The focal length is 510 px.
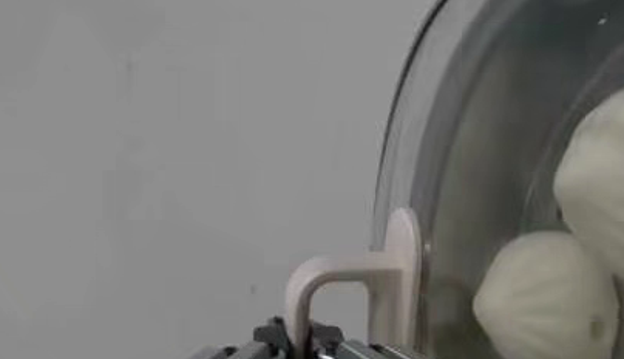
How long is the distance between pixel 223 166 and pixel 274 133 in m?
0.063

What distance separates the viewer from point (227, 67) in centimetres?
51.9

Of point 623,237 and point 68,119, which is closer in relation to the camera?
point 623,237

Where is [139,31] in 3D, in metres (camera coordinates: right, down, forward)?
(-0.174, -0.148, 0.507)

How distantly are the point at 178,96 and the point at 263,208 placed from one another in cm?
14.4

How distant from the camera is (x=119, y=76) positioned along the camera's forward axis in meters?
0.508

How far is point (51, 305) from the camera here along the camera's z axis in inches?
20.39

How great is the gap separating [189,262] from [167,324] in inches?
2.88

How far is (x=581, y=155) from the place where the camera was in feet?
0.648

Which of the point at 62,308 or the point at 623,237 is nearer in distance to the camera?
the point at 623,237

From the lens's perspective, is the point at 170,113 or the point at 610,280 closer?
the point at 610,280

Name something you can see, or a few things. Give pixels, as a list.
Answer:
- cream handle (343, 287)

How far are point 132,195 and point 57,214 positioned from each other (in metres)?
0.081

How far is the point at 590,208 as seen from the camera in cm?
19.3

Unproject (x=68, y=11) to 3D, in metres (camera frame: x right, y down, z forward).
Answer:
(-0.245, -0.168, 0.499)

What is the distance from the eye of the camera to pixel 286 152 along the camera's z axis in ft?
1.744

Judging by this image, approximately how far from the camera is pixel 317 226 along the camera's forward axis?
540 millimetres

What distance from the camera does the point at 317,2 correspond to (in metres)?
0.525
